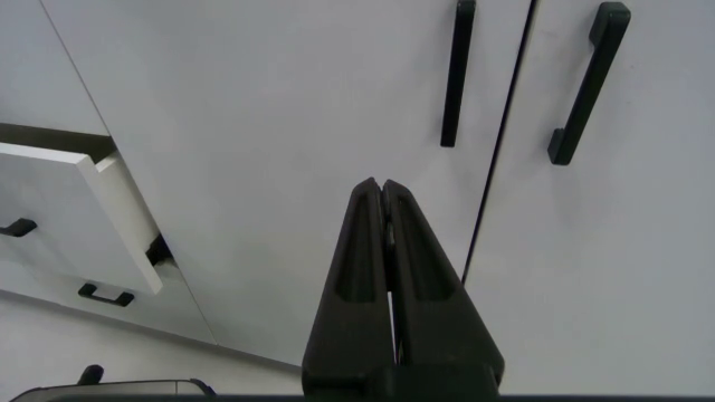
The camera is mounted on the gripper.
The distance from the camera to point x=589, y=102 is 0.229 meters.
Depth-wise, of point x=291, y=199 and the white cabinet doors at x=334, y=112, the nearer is the white cabinet doors at x=334, y=112.
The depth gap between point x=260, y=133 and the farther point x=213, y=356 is 0.402 meters.
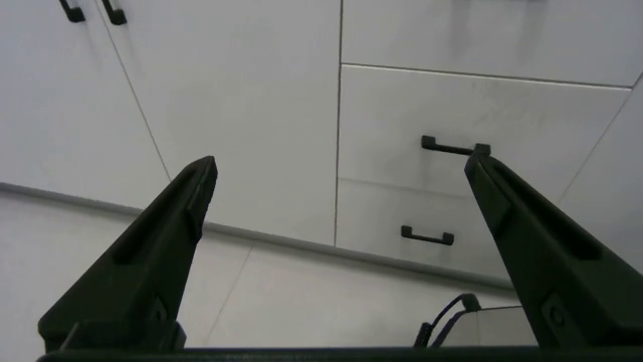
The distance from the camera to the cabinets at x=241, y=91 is 0.538 meters.
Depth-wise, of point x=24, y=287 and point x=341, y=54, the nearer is point x=341, y=54.
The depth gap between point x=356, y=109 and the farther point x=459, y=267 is 0.177 meters.
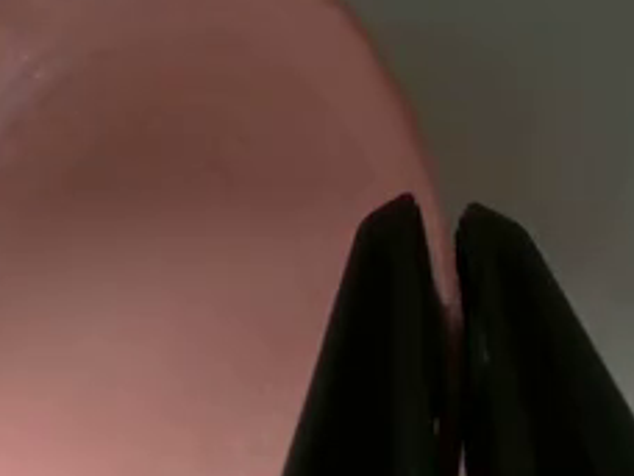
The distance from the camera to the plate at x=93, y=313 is 0.168 meters.
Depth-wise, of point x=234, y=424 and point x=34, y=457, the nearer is point x=234, y=424.
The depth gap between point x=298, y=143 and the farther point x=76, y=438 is 0.025 meters.
